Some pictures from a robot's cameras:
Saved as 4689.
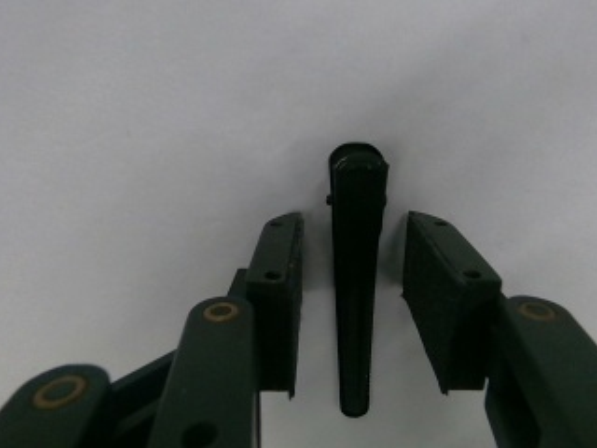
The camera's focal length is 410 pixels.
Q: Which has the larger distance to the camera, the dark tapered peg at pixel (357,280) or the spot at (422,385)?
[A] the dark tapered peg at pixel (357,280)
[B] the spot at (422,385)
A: B
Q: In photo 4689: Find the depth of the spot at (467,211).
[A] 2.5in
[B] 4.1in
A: B
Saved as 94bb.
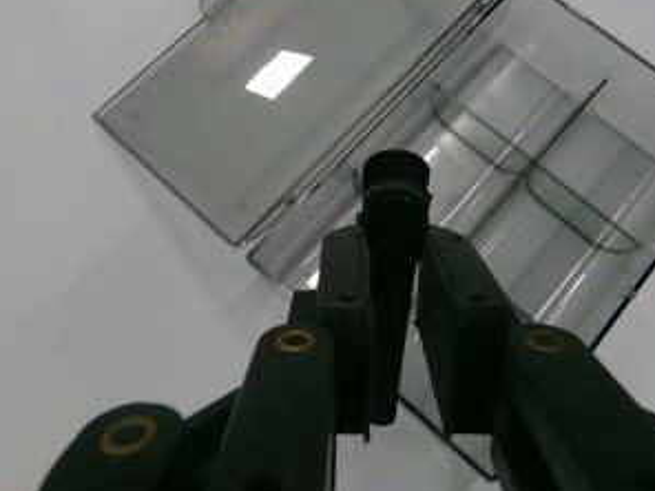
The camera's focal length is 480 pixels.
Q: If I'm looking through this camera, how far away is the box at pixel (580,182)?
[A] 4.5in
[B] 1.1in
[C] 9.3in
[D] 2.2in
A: C
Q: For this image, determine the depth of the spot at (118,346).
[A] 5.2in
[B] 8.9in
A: B
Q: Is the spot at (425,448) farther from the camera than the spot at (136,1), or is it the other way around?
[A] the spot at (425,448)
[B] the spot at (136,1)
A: B
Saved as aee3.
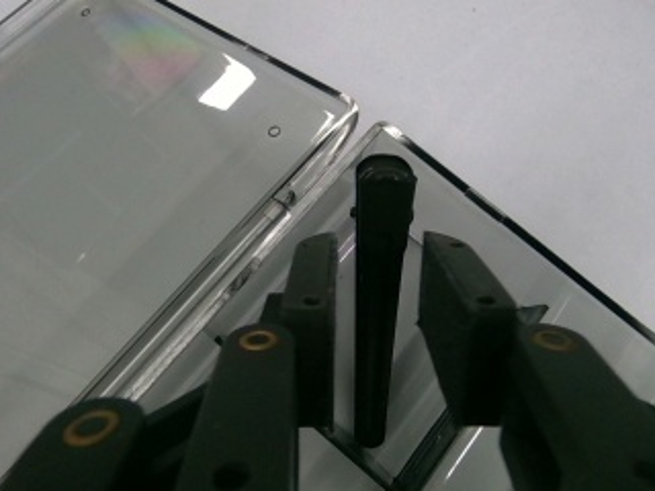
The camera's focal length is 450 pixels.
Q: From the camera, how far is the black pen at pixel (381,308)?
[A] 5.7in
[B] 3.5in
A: B
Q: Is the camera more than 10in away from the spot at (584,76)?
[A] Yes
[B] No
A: B
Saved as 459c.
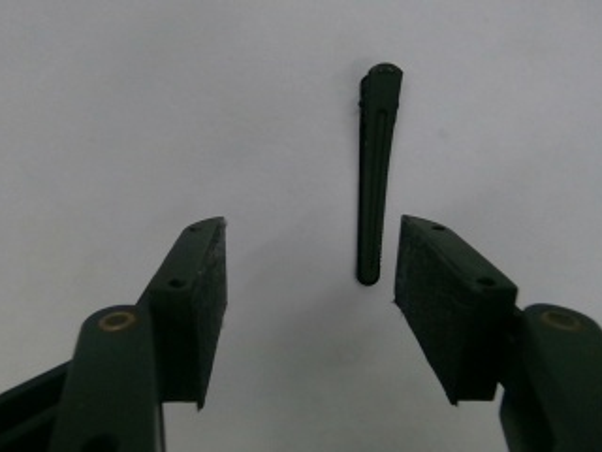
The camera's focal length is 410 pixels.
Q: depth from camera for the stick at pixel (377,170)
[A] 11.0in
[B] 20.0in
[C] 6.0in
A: C
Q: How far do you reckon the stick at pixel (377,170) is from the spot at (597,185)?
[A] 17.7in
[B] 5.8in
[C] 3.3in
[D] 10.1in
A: C
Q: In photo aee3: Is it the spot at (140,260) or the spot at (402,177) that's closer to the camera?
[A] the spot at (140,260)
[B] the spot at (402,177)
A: B
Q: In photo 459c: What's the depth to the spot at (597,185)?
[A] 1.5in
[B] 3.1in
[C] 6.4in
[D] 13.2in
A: C
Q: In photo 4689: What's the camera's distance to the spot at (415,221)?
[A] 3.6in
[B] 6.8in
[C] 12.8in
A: A
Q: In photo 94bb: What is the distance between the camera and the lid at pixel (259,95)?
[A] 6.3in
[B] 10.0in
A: B
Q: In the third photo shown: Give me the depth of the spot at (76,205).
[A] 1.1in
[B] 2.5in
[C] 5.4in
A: C
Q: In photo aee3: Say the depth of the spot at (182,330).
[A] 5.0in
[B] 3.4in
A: A
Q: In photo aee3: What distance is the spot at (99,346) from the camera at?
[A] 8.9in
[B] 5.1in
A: B
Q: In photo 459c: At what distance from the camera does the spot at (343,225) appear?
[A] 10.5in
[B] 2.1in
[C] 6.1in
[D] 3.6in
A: C
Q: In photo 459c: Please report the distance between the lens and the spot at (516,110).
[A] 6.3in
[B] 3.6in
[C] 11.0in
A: A
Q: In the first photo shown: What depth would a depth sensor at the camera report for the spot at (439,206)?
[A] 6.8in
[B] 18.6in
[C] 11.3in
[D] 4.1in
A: D
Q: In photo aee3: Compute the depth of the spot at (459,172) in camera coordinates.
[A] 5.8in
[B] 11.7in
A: A
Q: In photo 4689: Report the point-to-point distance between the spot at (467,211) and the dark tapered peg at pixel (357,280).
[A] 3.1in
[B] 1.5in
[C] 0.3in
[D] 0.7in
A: B
